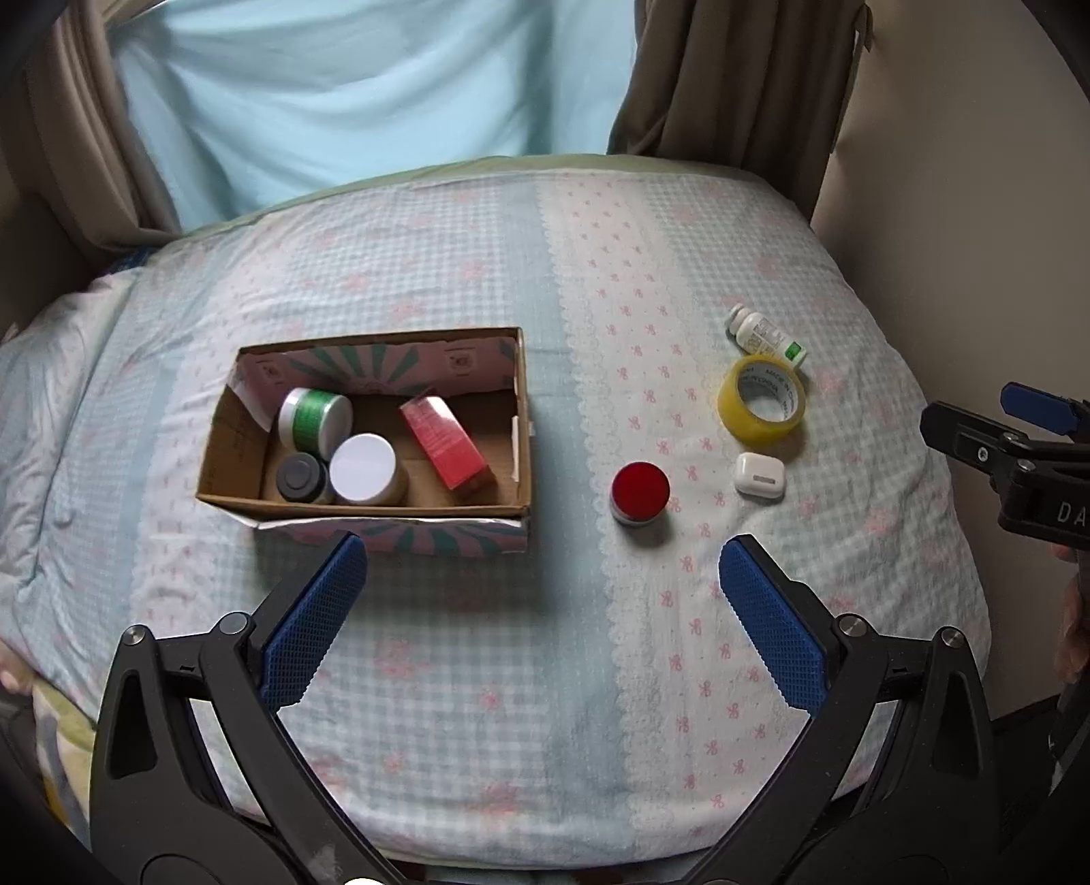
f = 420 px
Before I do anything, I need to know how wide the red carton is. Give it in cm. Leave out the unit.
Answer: 4.2
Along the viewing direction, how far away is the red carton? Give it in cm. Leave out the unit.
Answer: 37.6
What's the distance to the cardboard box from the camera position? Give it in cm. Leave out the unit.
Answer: 40.7
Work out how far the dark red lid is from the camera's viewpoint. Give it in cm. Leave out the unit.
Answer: 36.3
